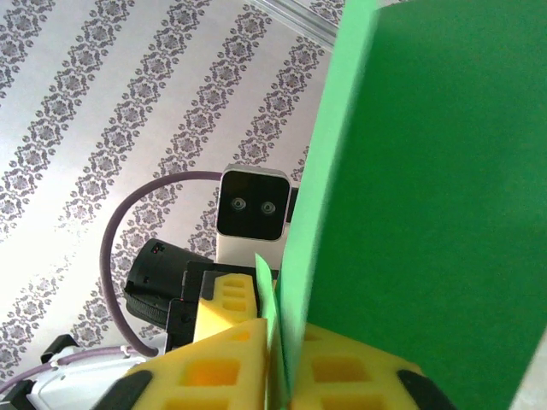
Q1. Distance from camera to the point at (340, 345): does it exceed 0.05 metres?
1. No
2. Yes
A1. 2. Yes

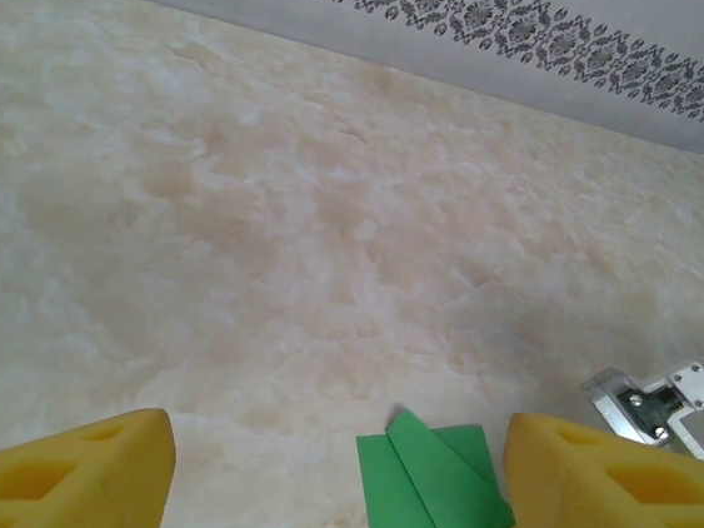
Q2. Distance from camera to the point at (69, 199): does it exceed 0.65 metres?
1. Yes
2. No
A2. 2. No

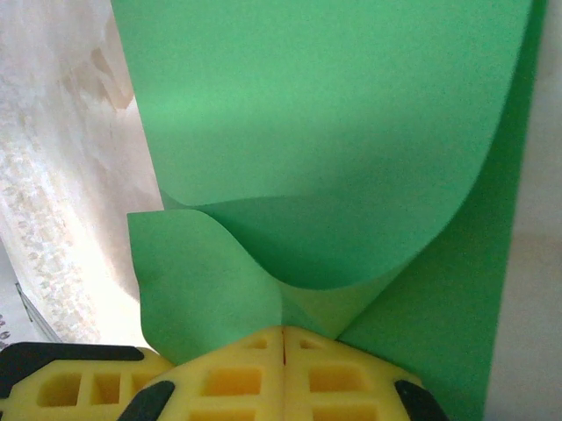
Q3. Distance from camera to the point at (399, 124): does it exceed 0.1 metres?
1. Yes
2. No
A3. 2. No

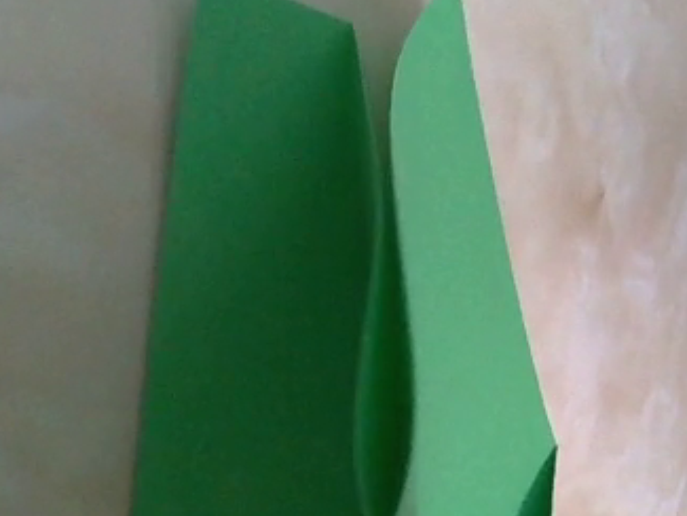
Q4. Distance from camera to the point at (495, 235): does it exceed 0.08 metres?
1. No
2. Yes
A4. 2. Yes

